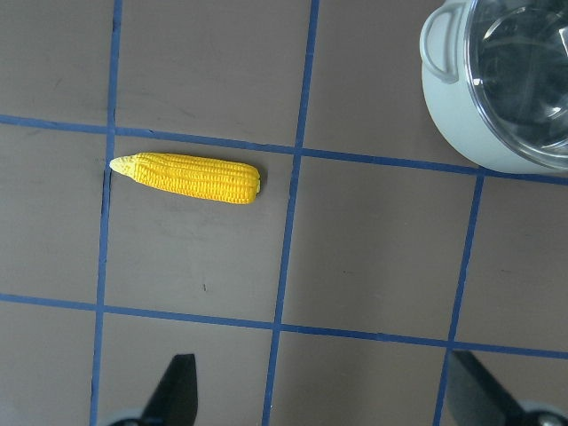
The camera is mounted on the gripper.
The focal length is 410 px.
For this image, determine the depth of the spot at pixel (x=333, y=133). Depth: 526 millimeters.
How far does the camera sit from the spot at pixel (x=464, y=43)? Roughly 381 millimeters from the viewpoint.
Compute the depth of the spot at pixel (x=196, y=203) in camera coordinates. It's roughly 537 millimeters from the lens.
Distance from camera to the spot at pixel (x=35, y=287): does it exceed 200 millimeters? yes
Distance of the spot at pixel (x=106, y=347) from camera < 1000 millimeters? yes
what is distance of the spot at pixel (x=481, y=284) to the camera It's 553 millimeters away.
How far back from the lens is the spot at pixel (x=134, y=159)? The camera is 495 millimeters from the spot at pixel (x=134, y=159).
